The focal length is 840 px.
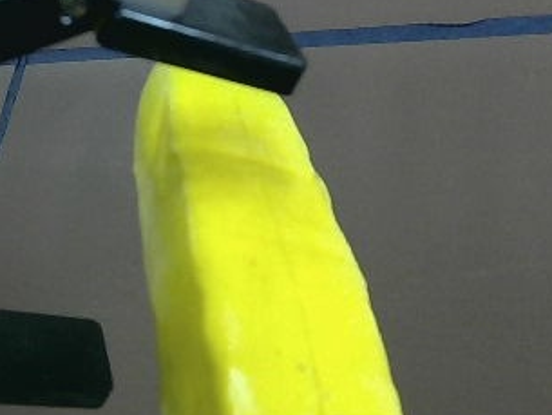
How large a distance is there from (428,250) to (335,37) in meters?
0.131

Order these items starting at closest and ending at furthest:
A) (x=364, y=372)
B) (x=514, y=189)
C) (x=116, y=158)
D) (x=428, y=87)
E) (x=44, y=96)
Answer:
1. (x=364, y=372)
2. (x=514, y=189)
3. (x=428, y=87)
4. (x=116, y=158)
5. (x=44, y=96)

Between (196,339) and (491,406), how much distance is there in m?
0.251

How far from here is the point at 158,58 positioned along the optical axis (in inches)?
5.42

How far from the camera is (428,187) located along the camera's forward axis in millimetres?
398

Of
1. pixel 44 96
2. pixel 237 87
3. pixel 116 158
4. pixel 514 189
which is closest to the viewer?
pixel 237 87

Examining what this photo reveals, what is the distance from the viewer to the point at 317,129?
17.11 inches

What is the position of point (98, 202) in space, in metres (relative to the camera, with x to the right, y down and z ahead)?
(-0.105, -0.003, 0.488)

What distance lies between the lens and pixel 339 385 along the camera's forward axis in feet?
0.430

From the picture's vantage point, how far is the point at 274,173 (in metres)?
0.157

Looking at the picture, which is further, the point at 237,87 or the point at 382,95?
the point at 382,95

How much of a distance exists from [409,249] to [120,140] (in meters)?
0.195

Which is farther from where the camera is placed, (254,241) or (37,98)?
(37,98)

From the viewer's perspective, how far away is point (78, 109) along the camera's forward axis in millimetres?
521

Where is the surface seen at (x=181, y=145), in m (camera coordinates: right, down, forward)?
(-0.018, -0.011, 0.155)

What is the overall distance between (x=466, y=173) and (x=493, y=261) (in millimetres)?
43

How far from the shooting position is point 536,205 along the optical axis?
0.373m

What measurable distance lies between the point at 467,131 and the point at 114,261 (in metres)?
0.204

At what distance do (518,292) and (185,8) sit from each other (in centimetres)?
26.5

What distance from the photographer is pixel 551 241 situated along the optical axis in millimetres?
365

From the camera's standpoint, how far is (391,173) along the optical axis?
1.338 ft

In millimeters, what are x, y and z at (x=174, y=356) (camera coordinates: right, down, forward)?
(-17, 24, 139)

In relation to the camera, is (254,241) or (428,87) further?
(428,87)
